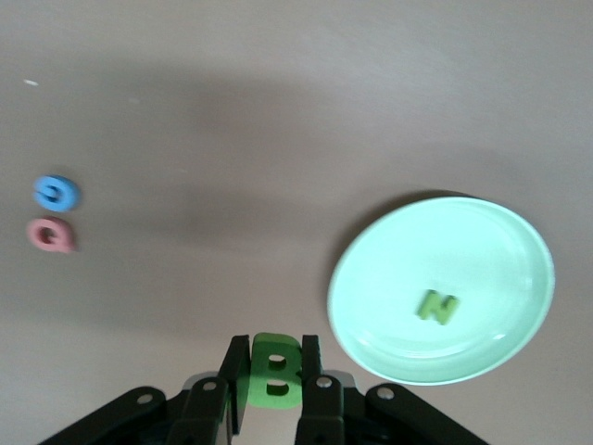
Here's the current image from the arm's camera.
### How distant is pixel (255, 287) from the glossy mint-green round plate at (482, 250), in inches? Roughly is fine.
8

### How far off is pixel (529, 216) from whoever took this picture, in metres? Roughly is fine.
0.32

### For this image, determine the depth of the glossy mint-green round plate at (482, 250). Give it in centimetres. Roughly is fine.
32

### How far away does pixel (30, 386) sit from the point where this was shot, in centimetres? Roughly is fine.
40

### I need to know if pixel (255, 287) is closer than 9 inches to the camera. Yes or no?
no

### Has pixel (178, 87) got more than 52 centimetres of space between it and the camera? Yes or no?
no

